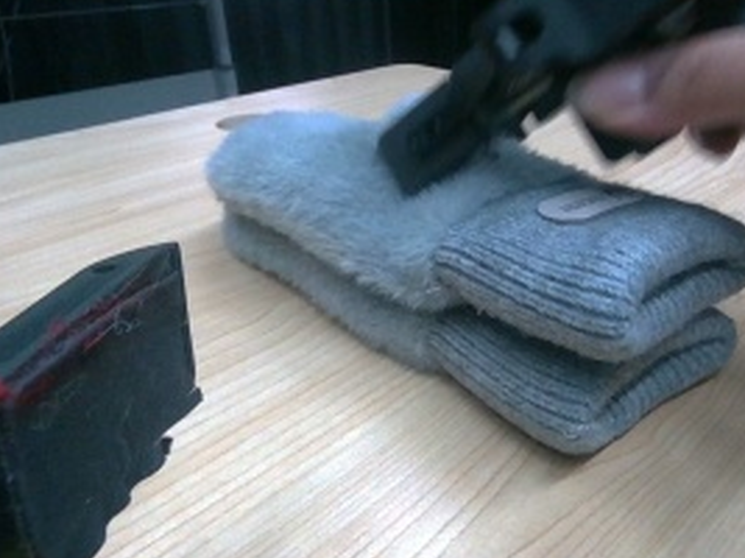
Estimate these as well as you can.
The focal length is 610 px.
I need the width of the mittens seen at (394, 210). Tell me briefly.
8.4 cm, roughly.
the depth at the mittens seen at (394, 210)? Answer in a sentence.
It's about 19.9 cm away.
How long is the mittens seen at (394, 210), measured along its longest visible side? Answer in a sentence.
It's 20.1 cm long.
